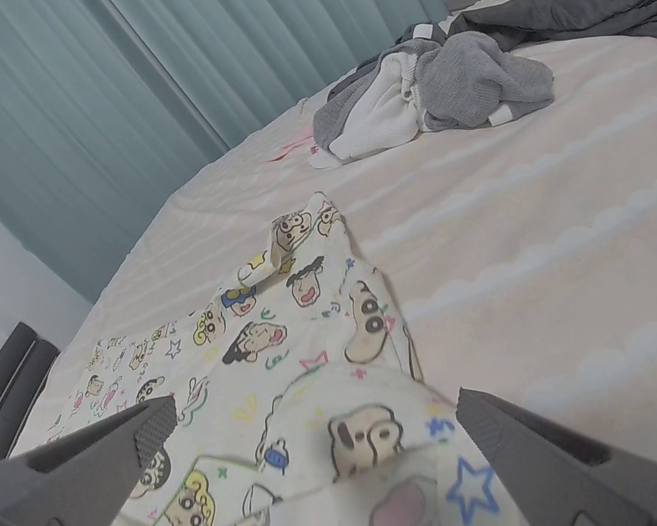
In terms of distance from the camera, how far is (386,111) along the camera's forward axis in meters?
0.349

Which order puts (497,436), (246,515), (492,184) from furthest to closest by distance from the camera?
(492,184)
(246,515)
(497,436)

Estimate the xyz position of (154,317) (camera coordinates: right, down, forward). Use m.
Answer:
(-0.269, 0.087, 0.420)

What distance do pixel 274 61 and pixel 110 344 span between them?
1324 mm

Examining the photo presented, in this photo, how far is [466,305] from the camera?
0.173 m

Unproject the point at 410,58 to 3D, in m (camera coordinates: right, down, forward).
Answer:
(0.106, -0.251, 0.321)

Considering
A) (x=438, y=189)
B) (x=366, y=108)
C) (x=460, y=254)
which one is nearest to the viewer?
(x=460, y=254)

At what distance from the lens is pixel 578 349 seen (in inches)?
4.74

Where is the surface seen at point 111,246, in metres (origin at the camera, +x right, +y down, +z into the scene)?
(-1.423, -0.094, 1.685)

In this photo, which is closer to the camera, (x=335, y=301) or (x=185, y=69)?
(x=335, y=301)

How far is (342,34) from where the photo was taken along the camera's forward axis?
1.159 m

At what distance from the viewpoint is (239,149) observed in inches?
43.40

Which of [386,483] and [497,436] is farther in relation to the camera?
[386,483]

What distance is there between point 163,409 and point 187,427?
0.161m

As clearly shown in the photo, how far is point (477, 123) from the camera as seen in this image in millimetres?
290

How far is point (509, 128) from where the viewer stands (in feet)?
0.868

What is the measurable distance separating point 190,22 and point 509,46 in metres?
1.338

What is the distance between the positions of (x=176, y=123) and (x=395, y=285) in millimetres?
1534

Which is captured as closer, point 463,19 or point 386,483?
point 386,483

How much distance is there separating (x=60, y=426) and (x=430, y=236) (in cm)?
59.7

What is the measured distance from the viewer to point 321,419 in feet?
0.473

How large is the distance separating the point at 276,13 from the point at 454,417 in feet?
5.025

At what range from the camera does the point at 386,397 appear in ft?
0.450
